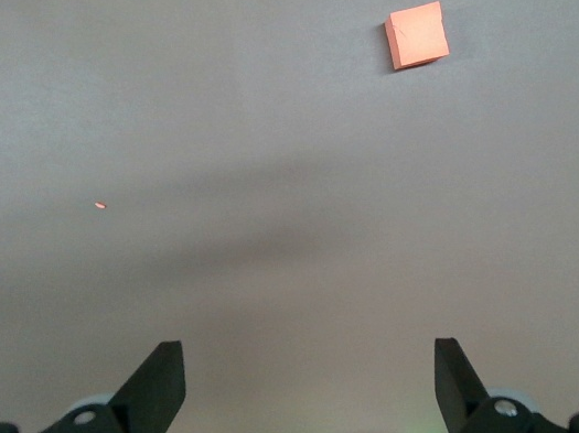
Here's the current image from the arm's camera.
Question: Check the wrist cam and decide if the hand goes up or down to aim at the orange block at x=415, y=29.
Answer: up

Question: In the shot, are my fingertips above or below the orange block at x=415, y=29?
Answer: below

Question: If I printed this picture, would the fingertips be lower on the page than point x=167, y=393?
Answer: no

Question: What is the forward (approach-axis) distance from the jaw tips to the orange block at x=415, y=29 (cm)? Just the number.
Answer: 37.5

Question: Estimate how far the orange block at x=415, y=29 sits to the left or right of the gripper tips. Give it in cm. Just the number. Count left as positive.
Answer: -10.7

